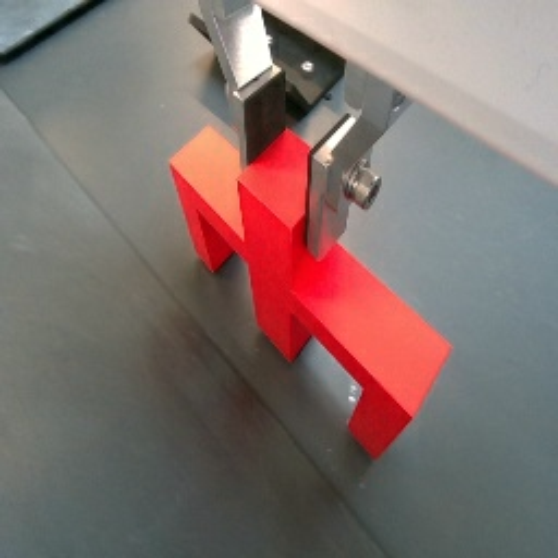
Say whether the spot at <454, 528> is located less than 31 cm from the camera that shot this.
Yes
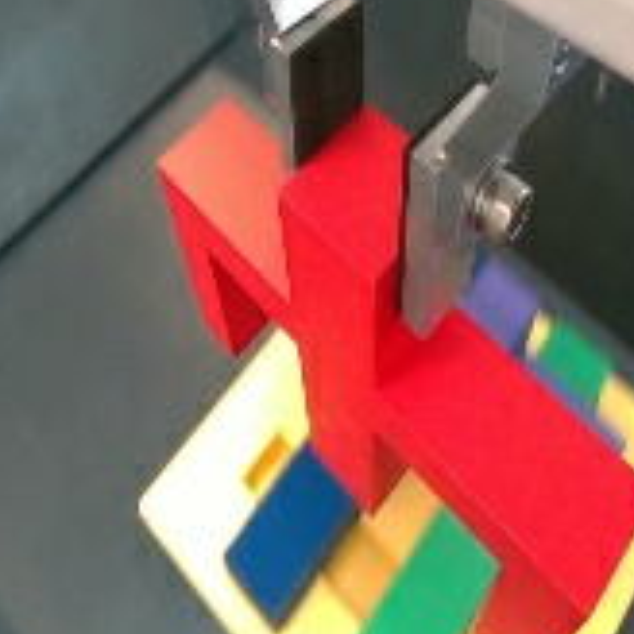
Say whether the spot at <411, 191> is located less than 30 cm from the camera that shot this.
Yes
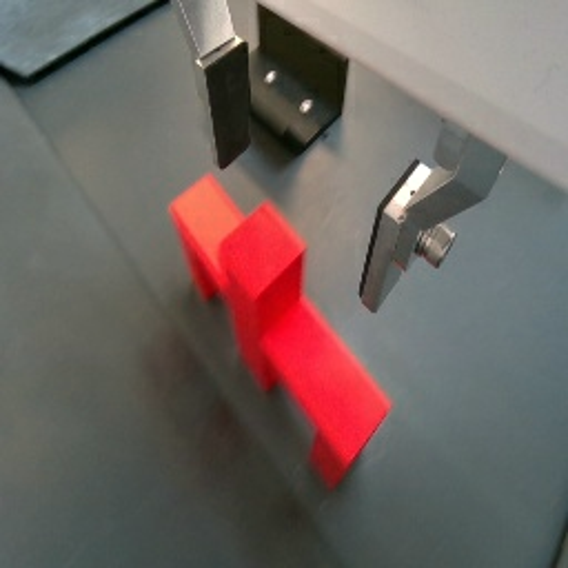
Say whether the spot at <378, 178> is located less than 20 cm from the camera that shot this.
No
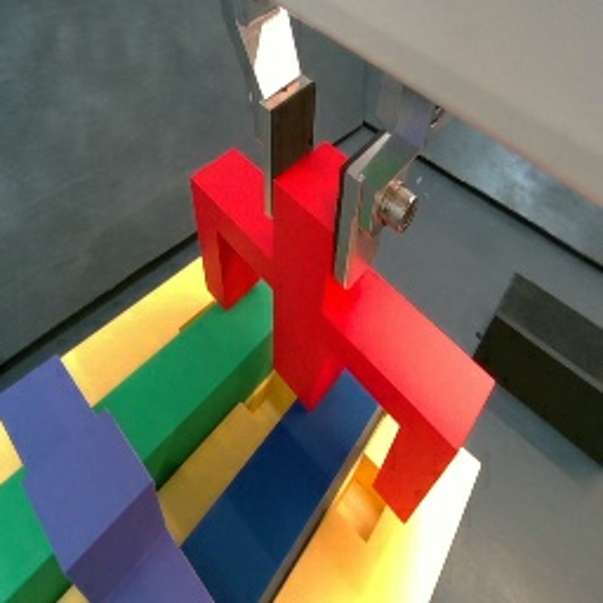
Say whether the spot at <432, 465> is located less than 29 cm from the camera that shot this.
Yes
